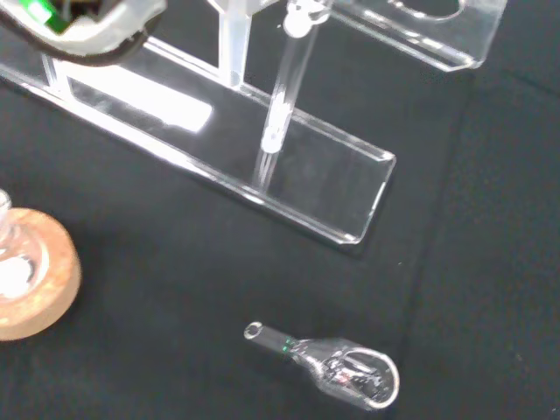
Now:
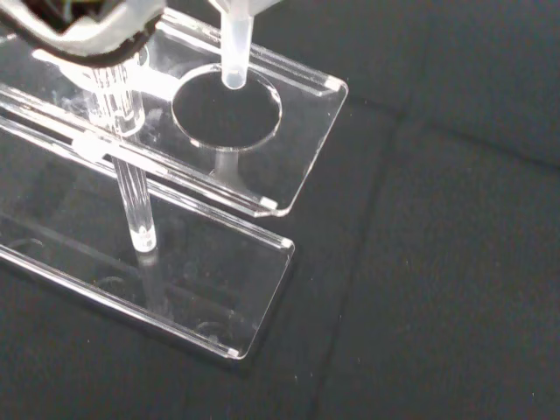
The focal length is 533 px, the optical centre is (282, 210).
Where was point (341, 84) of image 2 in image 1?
out of view
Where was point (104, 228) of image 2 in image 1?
[232, 132]
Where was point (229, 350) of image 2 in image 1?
[345, 236]
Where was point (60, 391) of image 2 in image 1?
[208, 256]
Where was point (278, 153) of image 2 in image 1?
[465, 25]
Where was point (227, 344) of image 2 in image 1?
[343, 232]
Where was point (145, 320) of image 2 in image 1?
[273, 208]
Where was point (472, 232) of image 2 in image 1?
[543, 162]
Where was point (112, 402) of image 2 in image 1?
[251, 268]
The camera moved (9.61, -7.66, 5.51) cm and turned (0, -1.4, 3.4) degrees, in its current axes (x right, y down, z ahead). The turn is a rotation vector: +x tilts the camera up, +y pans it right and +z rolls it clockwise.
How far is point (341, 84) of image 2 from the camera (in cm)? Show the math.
Match in image 1: out of view, so can't triangulate
Depth ≈ 24.2 cm
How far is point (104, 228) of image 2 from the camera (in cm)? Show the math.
Match in image 1: (232, 132)
Lens distortion: small
Without the rotation = (232, 132) rotated by (0, 1.4, -3.4) degrees = (241, 135)
Shift in x = 241 − 104 = 137 px
Pixels from centre = 241 − 282 = -41 px
Depth = (focal length × move right − pixels from centre × move ahead) ÷ shift = (533 × 9.61 − (-41) × 5.51) ÷ 137 = (5122.13 − (-225.91)) ÷ 137 = 5348.04 ÷ 137 = 39.0 cm
